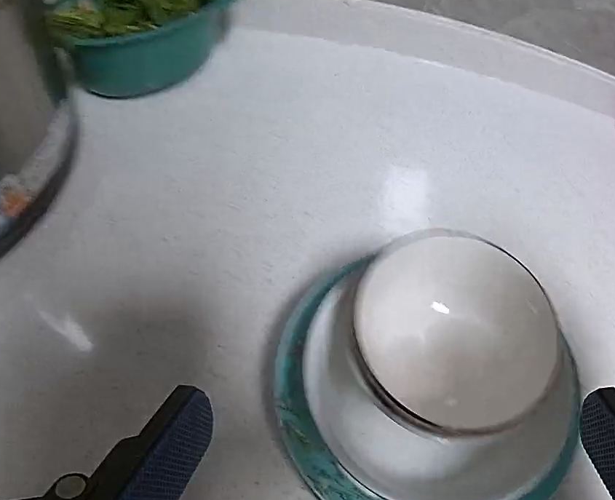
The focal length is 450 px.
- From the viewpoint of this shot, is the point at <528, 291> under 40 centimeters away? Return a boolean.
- True
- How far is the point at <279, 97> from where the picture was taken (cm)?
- Roughly 42.3 centimeters.
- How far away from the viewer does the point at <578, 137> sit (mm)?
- Roughly 453 millimeters.
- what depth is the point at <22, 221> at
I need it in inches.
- Roughly 11.0 inches.
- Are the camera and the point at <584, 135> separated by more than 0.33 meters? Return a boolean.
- True
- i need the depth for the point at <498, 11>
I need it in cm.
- Roughly 42.7 centimeters.
